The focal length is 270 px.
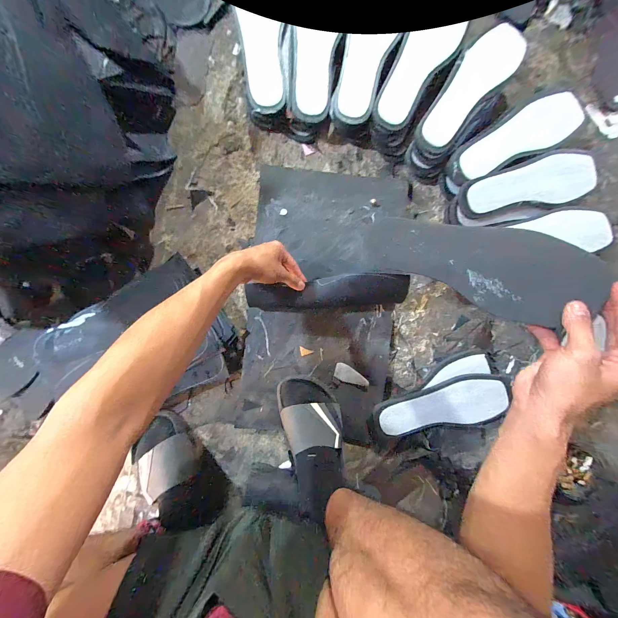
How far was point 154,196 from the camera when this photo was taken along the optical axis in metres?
0.51

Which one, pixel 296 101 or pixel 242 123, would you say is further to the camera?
pixel 242 123

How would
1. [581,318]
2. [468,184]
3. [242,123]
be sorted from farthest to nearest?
[242,123] → [468,184] → [581,318]

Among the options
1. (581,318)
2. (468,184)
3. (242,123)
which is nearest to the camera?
(581,318)

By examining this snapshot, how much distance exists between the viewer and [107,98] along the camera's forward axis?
419 mm

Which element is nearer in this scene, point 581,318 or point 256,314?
point 581,318

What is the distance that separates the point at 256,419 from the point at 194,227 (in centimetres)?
39.5

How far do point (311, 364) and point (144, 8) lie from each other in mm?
761

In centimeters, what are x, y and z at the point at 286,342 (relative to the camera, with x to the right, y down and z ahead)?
(-4.3, 6.5, 52.4)

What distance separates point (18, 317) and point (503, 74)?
1033 mm

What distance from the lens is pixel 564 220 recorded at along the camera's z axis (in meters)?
0.56

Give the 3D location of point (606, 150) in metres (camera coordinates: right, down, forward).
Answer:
(0.612, -0.327, 0.551)

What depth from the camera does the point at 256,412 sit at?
0.52 metres

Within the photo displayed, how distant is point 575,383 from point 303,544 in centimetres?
36.8

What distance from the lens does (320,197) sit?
20.82 inches

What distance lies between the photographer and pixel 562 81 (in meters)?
0.54

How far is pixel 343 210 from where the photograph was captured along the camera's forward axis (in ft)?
1.72

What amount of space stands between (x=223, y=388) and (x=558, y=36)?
3.167 feet

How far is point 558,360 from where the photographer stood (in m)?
0.26

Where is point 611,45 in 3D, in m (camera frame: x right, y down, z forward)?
(0.601, -0.524, 0.532)

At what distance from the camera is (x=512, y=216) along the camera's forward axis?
0.48 meters

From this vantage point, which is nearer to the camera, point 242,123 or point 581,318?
point 581,318

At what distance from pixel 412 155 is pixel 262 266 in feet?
1.21
